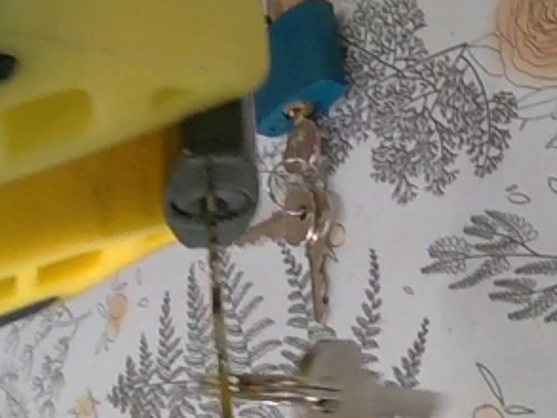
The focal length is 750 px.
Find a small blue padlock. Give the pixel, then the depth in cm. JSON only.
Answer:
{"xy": [299, 63], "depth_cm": 23.8}

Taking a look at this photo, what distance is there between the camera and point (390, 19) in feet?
0.76

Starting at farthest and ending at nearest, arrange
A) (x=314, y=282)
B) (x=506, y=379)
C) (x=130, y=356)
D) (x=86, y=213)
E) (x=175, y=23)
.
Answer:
(x=130, y=356)
(x=314, y=282)
(x=506, y=379)
(x=86, y=213)
(x=175, y=23)

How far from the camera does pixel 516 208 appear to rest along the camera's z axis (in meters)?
0.18

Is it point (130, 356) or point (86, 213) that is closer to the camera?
point (86, 213)

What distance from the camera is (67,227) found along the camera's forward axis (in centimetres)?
10.6

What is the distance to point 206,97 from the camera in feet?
0.28

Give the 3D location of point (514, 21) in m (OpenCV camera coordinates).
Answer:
(0.063, -0.050, 0.196)

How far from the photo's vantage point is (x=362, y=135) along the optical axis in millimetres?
230

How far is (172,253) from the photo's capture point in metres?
0.29

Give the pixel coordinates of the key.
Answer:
(373,401)

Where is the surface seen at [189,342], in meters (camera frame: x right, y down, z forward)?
(-0.032, 0.048, 0.272)

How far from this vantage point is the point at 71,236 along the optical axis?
10.6cm

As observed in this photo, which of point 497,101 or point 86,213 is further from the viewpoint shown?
point 497,101

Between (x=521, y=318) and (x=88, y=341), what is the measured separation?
209 millimetres

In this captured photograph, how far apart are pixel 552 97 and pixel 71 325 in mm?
242

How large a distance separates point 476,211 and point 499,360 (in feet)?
0.12

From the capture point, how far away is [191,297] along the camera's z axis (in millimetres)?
278
